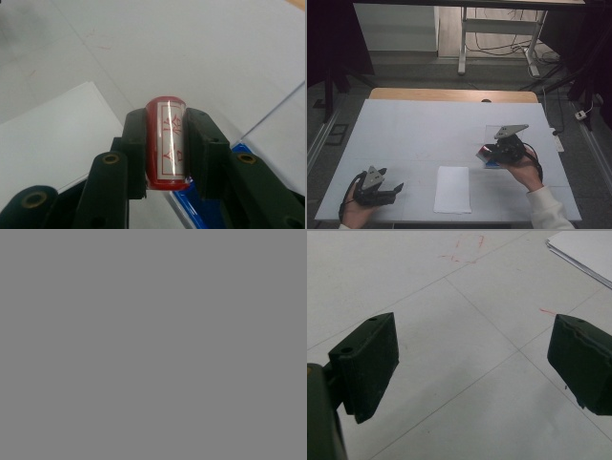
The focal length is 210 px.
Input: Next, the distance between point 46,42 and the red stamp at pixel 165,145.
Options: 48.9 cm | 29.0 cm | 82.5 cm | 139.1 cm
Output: 29.0 cm
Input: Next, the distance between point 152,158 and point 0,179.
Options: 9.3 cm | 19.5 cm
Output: 19.5 cm
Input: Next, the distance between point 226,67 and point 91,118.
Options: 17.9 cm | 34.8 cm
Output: 17.9 cm
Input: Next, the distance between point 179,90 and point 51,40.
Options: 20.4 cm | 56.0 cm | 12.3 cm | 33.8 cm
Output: 20.4 cm
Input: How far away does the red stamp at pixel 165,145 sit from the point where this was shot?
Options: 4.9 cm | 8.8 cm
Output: 8.8 cm
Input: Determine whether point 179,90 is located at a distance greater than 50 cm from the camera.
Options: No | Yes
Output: No
